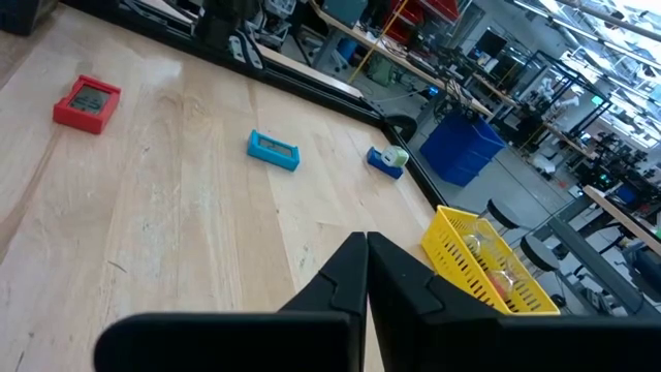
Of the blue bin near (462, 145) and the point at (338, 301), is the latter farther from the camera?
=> no
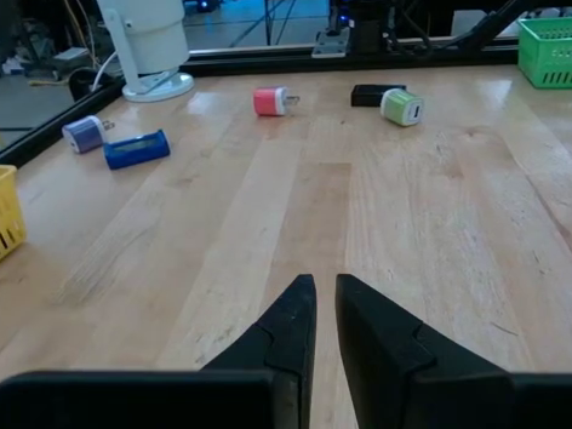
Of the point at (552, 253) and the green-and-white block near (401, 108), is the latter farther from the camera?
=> yes
